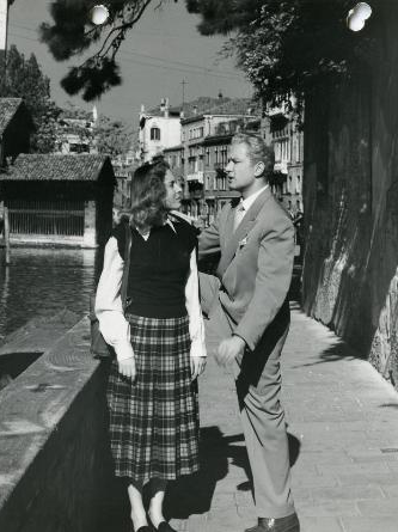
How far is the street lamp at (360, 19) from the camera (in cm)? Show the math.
Edges: (366, 3), (349, 30)
Physical size ≈ 27.8 cm
Size in the image = √((366 − 349)² + (30 − 3)²) = 32 px
Focal length ≈ 950 px
Depth = focal length × physical size ÷ size in the image = 950 × 27.8 ÷ 32 = 825.3 cm
